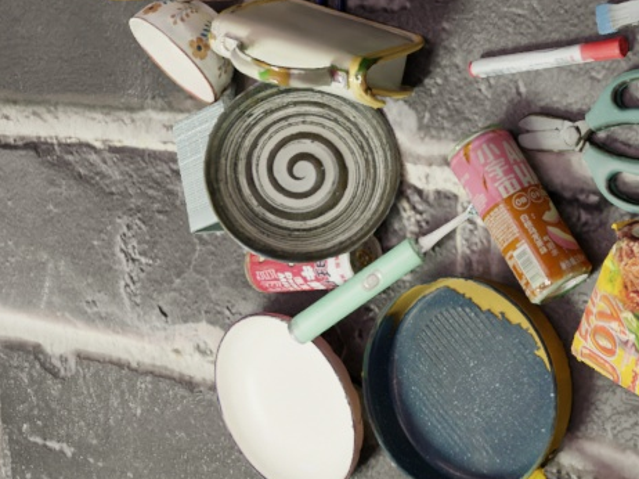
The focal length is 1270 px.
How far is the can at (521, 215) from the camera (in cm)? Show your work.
Opposite edges: (471, 136), (566, 291)
Real span across the view ≈ 15.0 cm
Span in pixels = √((566 − 471)² + (291 − 136)²) = 182 px
Distance = focal length × real span / span in pixels = 1270 × 15.0 / 182 = 104.7 cm
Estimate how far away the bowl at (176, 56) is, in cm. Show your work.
Opposite edges: (147, 4), (230, 87)
Real span across the view ≈ 11.4 cm
Span in pixels = √((230 − 147)² + (87 − 4)²) = 117 px
Distance = focal length × real span / span in pixels = 1270 × 11.4 / 117 = 123.7 cm
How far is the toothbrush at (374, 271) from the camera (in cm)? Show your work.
Opposite edges: (293, 335), (474, 210)
Real span across the view ≈ 19.5 cm
Span in pixels = √((474 − 293)² + (335 − 210)²) = 220 px
Distance = focal length × real span / span in pixels = 1270 × 19.5 / 220 = 112.6 cm
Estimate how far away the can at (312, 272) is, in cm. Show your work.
Opposite edges: (244, 272), (380, 254)
Real span across the view ≈ 13.0 cm
Span in pixels = √((380 − 244)² + (272 − 254)²) = 137 px
Distance = focal length × real span / span in pixels = 1270 × 13.0 / 137 = 120.5 cm
